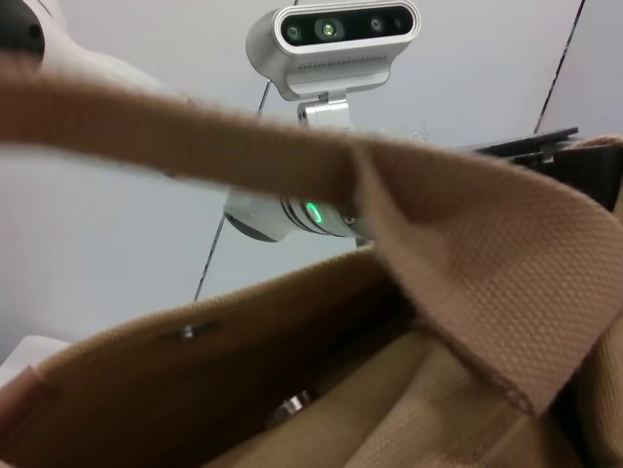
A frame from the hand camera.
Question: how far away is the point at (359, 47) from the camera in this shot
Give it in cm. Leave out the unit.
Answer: 29.1

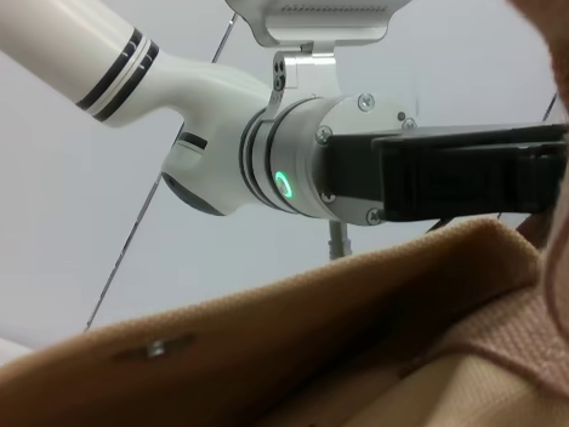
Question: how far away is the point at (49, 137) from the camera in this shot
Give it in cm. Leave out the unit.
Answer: 77.5

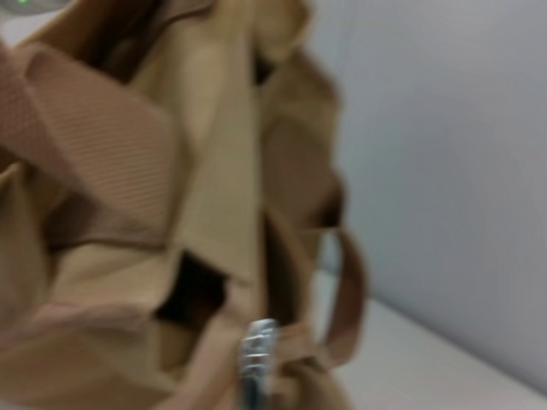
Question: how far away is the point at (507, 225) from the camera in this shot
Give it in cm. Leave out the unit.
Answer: 58.5

